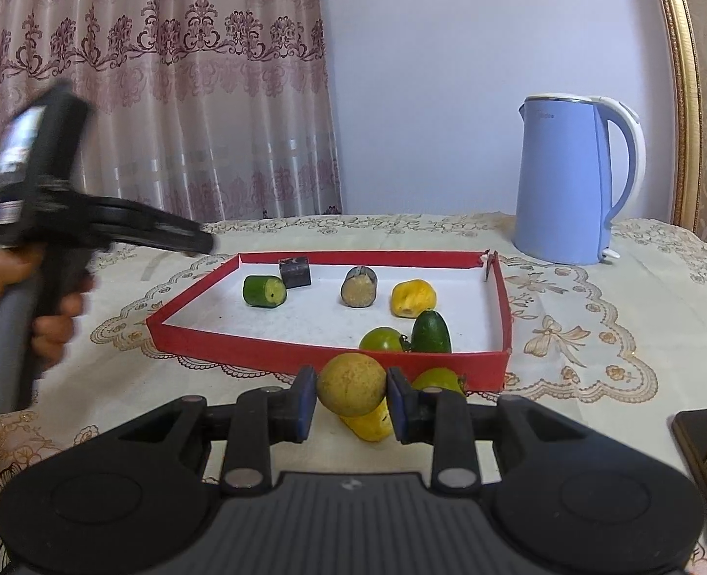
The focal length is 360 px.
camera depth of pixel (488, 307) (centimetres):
34.2
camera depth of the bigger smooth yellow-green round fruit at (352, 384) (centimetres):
12.6
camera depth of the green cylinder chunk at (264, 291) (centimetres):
37.0
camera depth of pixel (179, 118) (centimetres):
99.6
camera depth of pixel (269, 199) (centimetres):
133.6
